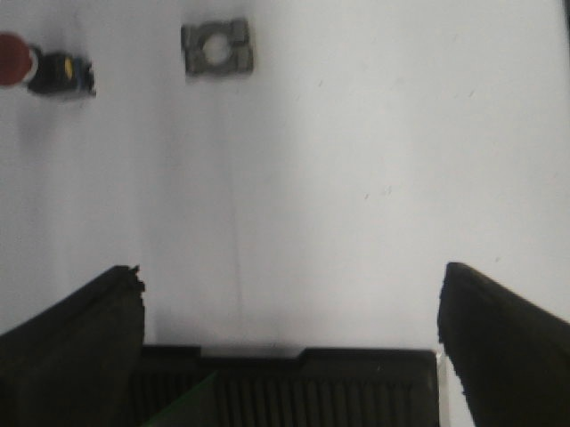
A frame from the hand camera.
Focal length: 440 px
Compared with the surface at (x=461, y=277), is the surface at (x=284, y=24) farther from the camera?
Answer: Yes.
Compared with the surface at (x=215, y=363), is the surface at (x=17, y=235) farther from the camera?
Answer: Yes.
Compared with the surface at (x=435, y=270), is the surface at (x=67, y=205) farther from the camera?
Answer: Yes.
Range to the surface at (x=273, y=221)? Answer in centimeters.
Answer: About 33.4 centimeters.
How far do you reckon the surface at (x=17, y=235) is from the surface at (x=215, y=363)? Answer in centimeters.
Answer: About 21.0 centimeters.
